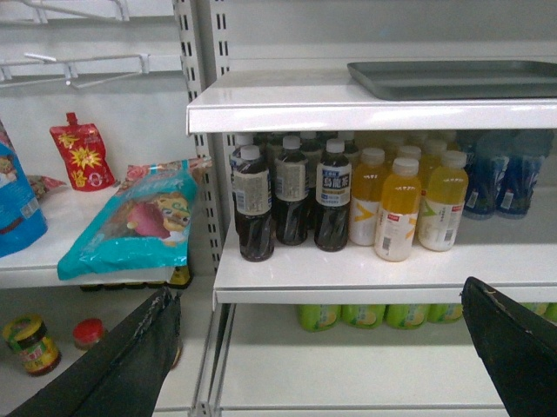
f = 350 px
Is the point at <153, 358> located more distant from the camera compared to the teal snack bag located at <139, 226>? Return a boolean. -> False
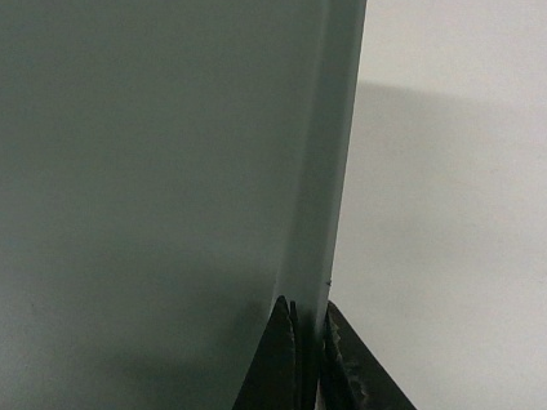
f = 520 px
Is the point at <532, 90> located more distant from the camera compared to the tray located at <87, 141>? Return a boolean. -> True
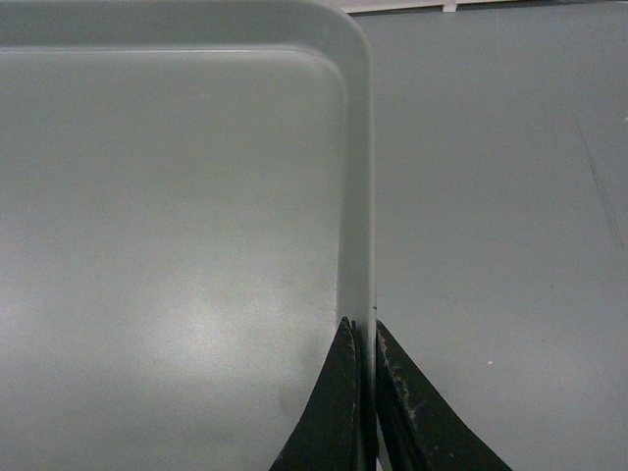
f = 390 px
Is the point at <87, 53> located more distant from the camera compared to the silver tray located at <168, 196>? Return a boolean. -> True
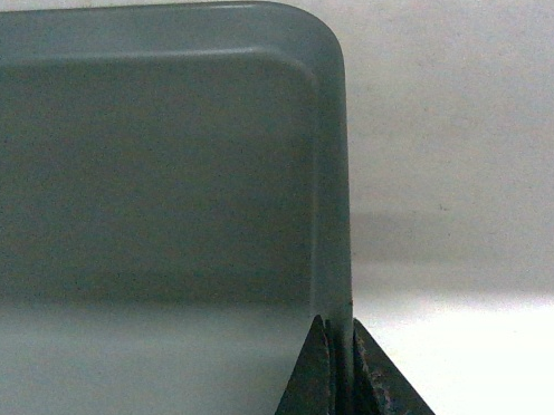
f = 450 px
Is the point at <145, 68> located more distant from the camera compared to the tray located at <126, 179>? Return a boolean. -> True
